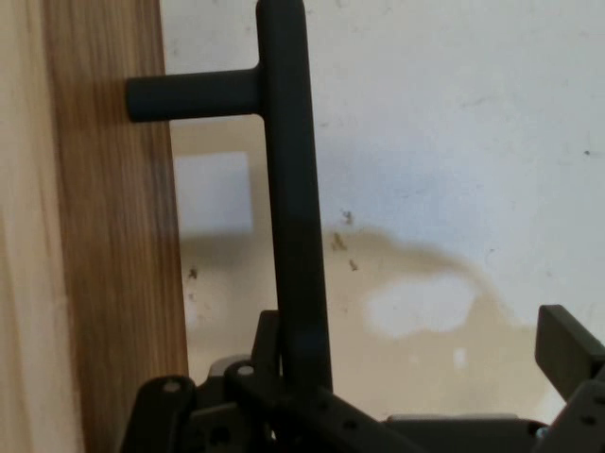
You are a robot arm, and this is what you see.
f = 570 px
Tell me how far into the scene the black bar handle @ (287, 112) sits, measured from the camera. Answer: It's roughly 0.151 meters from the lens.
